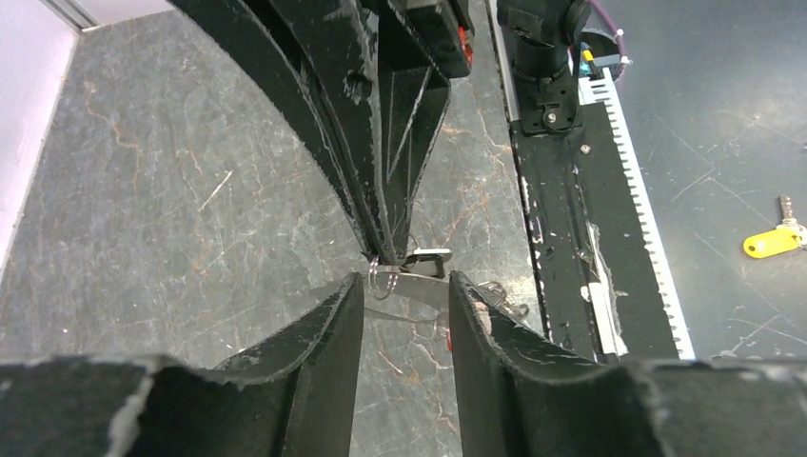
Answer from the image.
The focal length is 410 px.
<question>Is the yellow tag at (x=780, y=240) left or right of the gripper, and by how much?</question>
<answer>right by 36.4 centimetres</answer>
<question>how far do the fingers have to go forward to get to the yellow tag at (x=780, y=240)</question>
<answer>about 16.1 centimetres</answer>
